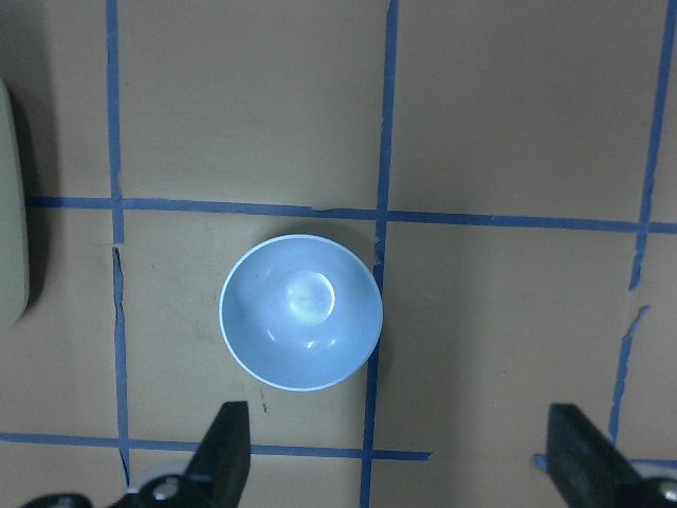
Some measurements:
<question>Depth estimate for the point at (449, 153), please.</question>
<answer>44.8 cm.</answer>
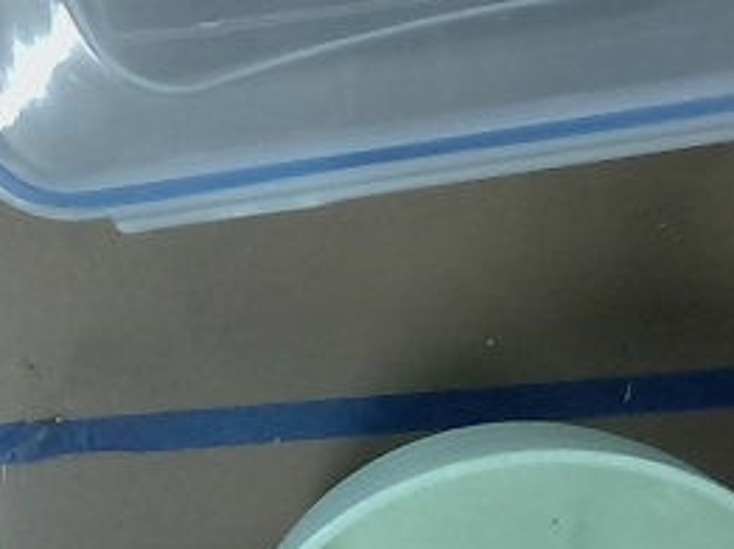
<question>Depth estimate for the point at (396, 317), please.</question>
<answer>30.0 cm.</answer>
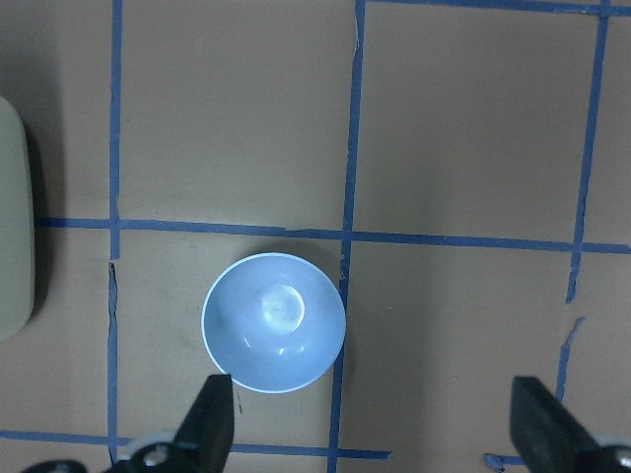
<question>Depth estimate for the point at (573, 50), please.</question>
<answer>46.3 cm.</answer>
